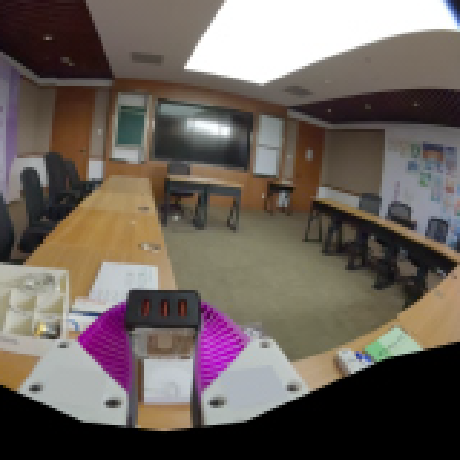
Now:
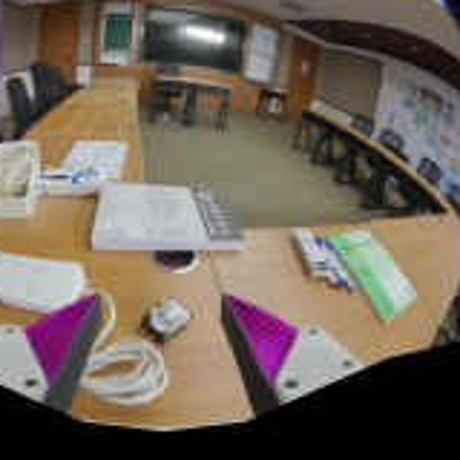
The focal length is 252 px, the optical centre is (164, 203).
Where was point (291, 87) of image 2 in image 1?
[298, 177]
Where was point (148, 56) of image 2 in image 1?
[159, 152]
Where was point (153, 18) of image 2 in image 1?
[164, 112]
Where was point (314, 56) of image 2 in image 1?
[318, 140]
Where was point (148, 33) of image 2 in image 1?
[158, 127]
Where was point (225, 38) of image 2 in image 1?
[231, 131]
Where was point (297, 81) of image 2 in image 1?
[303, 170]
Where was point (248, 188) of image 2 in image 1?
[265, 290]
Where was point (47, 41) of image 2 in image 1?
[61, 129]
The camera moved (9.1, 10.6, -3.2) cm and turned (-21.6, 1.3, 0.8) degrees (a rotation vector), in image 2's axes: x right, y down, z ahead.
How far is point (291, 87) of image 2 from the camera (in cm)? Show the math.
Match in image 1: (298, 177)
Lens distortion: too large to triangulate
Depth: about 553.0 cm
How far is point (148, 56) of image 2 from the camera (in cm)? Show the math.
Match in image 1: (159, 152)
Lens distortion: too large to triangulate
Depth: about 463.6 cm
